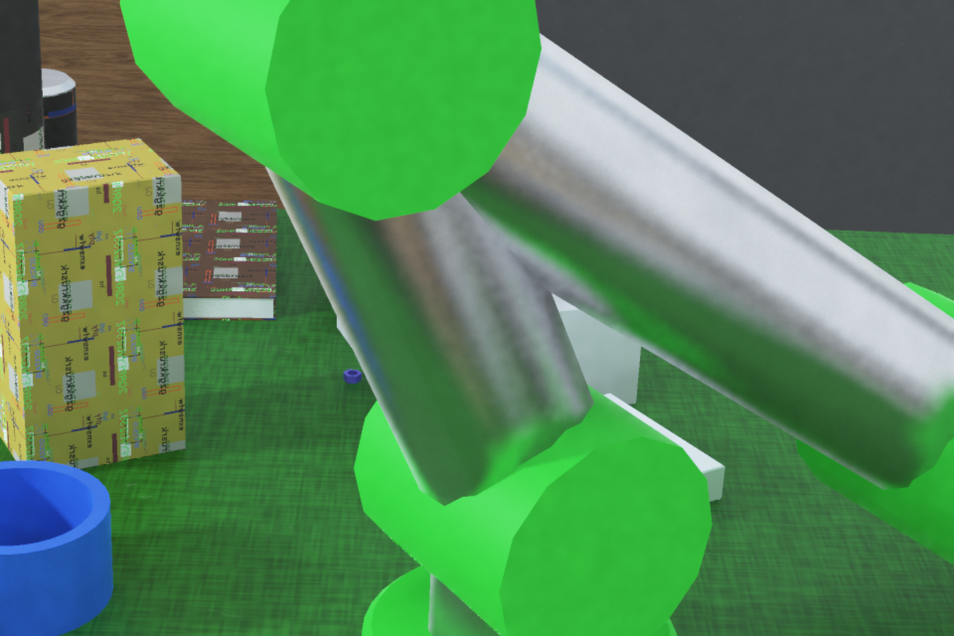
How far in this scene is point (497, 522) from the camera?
2.524ft

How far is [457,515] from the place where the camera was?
31.14 inches

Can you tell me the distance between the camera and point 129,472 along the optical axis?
105.2cm

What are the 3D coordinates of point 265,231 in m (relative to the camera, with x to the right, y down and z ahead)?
(-0.148, -0.061, 1.347)

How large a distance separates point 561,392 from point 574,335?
0.35 meters

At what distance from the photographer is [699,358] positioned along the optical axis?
0.79 m

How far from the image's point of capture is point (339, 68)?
0.64m

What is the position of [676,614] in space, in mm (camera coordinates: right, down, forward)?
(98, 146, 946)

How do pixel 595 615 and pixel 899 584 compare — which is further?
pixel 899 584

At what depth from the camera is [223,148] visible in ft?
8.18

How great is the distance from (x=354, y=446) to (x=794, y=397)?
35.2 cm

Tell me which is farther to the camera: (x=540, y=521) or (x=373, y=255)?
(x=540, y=521)

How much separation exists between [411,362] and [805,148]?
3062 millimetres

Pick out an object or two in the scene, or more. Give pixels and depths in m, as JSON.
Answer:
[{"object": "box", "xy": [90, 304], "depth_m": 1.017}]

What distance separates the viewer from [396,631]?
85.8cm

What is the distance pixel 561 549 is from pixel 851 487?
19.2cm

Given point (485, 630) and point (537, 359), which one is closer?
point (537, 359)

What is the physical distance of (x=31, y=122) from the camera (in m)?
1.14
